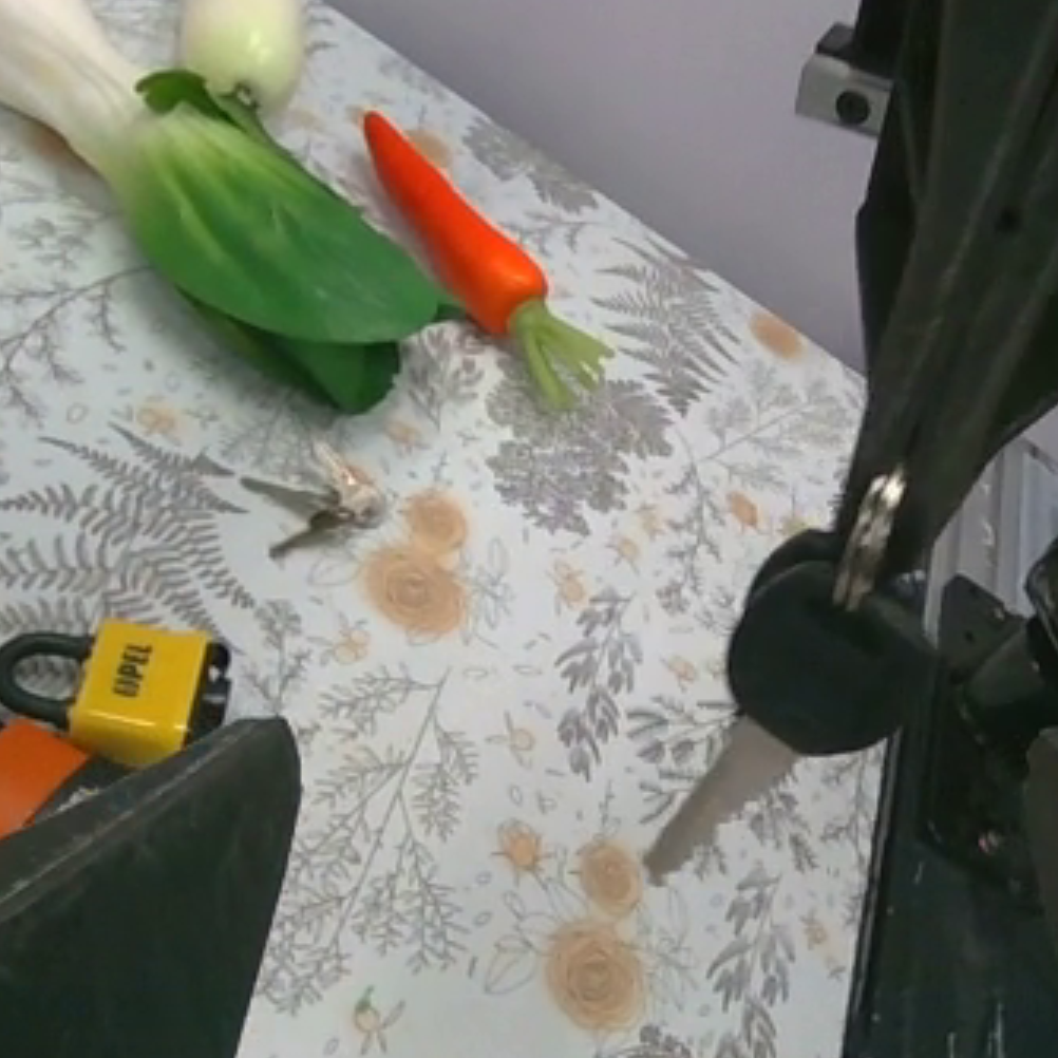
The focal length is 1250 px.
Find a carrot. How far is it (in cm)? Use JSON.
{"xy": [498, 283], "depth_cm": 60.7}
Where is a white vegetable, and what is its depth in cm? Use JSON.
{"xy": [239, 7], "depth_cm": 59.7}
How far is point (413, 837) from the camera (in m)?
0.443
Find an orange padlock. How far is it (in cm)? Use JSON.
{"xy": [20, 774], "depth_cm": 36.1}
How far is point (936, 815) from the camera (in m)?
0.596
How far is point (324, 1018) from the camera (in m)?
0.389
